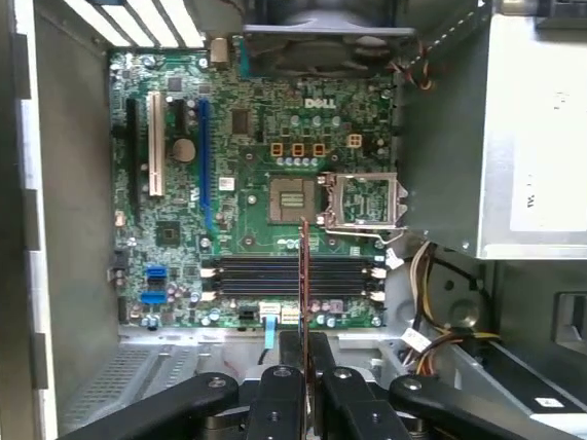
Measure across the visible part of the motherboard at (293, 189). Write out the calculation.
Real size ≈ 24.5 cm
Endpoints: (113, 189), (395, 189)
Size in the image = 395 - 113 = 282 px
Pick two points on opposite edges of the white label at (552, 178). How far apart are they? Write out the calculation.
Real size ≈ 7.4 cm
Endpoints: (548, 230), (560, 92)
Size in the image = √((560 - 548)² + (230 - 92)²) = 139 px
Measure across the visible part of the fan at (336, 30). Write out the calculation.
Real size ≈ 8.8 cm
Endpoints: (244, 30), (413, 30)
Size in the image = 413 - 244 = 169 px
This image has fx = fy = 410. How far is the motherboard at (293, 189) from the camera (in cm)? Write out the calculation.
Distance from the camera = focal length × real size / size in the image = 410 × 24.5 / 282 = 35.6 cm
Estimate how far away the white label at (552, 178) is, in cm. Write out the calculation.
Distance from the camera = focal length × real size / size in the image = 410 × 7.4 / 139 = 21.8 cm
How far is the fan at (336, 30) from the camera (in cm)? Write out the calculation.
Distance from the camera = focal length × real size / size in the image = 410 × 8.8 / 169 = 21.3 cm
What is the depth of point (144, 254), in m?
0.37
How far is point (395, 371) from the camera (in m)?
0.33
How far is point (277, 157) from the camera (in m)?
0.36
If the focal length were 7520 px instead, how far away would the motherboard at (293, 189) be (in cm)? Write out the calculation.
Distance from the camera = focal length × real size / size in the image = 7520 × 24.5 / 282 = 653.3 cm
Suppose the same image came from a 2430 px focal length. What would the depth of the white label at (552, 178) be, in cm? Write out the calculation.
Distance from the camera = focal length × real size / size in the image = 2430 × 7.4 / 139 = 129.4 cm
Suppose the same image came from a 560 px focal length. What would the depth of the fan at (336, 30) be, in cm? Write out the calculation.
Distance from the camera = focal length × real size / size in the image = 560 × 8.8 / 169 = 29.2 cm
